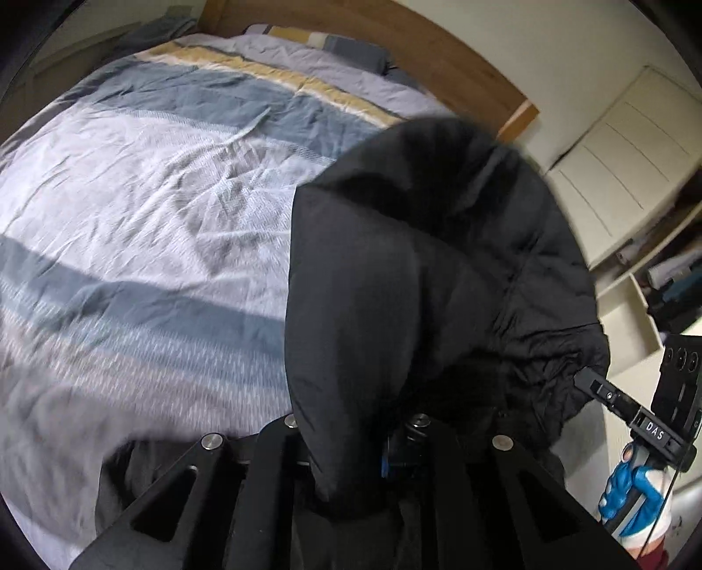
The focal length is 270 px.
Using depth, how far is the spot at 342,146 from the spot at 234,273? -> 39.2 cm.
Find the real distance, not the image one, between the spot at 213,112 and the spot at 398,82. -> 97.2 cm.
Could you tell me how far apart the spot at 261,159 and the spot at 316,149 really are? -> 13.1 cm.
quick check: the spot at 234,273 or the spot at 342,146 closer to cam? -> The spot at 234,273.
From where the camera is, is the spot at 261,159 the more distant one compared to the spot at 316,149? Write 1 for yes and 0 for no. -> 0
